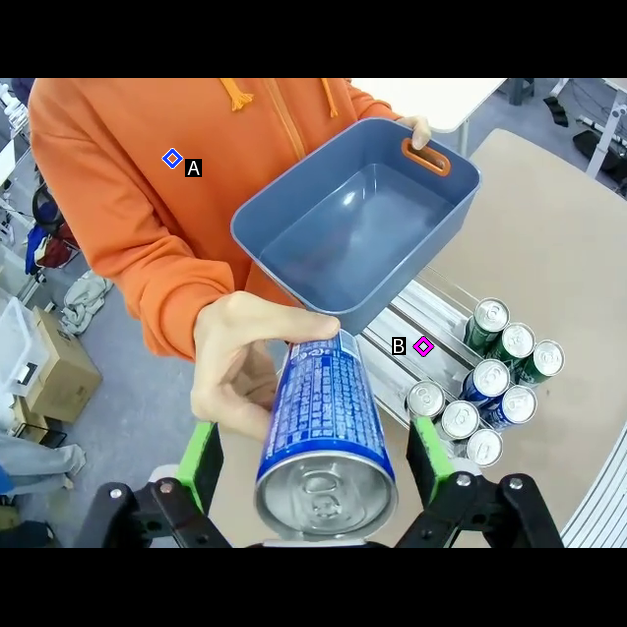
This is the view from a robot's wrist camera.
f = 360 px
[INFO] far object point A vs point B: point B
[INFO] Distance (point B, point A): 0.489 m
